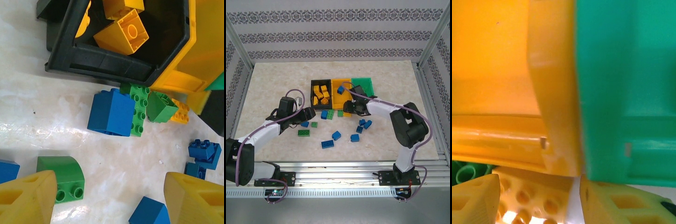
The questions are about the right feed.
what sideways move puts the gripper in line with the orange plastic bin seen at (487, 70)?
Estimate: 1.4 in left.
Give the depth of the orange plastic bin seen at (487, 70) relative to the camera.
The orange plastic bin seen at (487, 70) sits about 5.0 in away.
